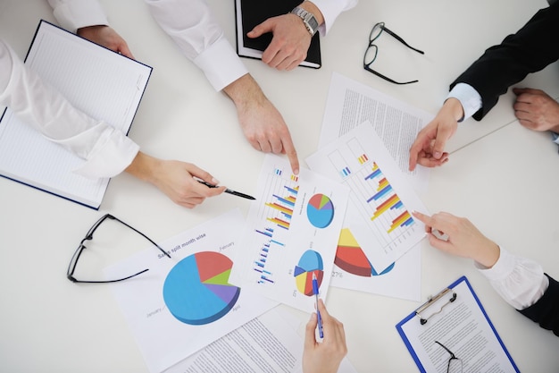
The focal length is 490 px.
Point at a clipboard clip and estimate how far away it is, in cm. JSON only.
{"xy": [432, 301], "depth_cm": 106.7}
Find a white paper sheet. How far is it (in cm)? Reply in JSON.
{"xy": [379, 117], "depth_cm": 115.7}
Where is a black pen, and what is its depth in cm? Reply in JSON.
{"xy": [228, 190], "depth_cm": 96.3}
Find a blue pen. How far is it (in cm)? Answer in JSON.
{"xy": [316, 300], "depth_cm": 98.4}
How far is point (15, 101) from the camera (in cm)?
84.9
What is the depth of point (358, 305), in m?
1.023
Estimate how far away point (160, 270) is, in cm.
92.3
